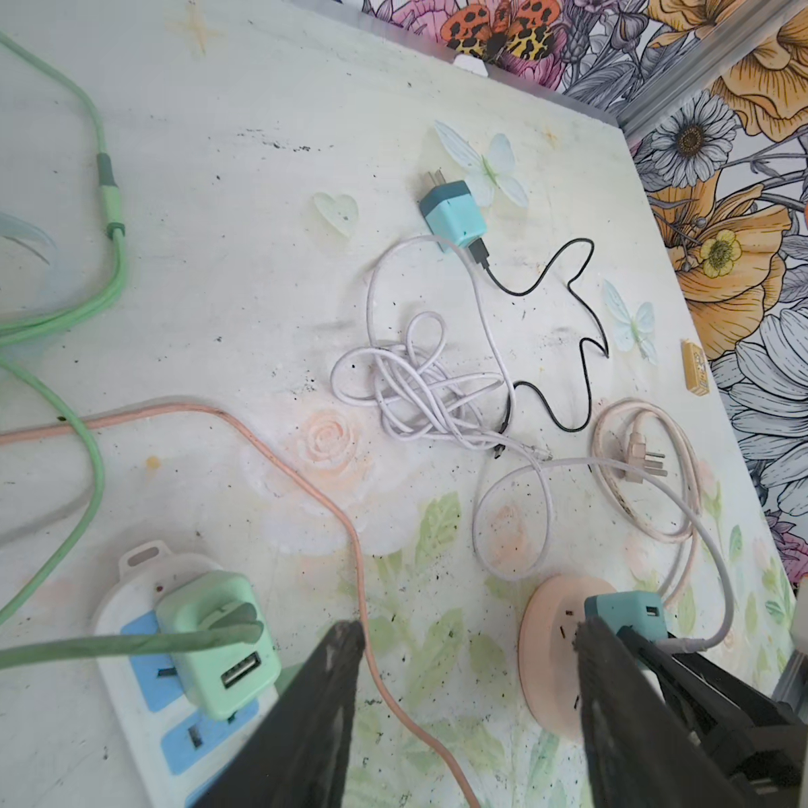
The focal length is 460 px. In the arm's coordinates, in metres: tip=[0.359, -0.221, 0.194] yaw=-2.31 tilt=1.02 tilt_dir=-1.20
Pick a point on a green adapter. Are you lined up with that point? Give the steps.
Green adapter: pixel (224, 677)
Going straight down, the gripper lands at: (253, 623)
Gap right in the image: about -0.024 m
Gap up in the image: about -0.012 m
Image right, in the arm's axes = (cos(yaw), sin(yaw)) = (cos(-2.31), sin(-2.31)) = (-0.674, -0.739)
Image up, in the arm's axes = (-sin(yaw), cos(yaw)) = (0.739, -0.674)
Move = gap right * image right + gap up * image up = -0.024 * (-0.674, -0.739) + (-0.012) * (0.739, -0.674) = (0.007, 0.026) m
Goal = tip + move = (0.359, -0.221) + (0.007, 0.026) = (0.366, -0.195) m
Distance to move = sqrt(0.007^2 + 0.026^2) = 0.027 m
Lined up (within 0.02 m)? 0.027 >= 0.02, so no
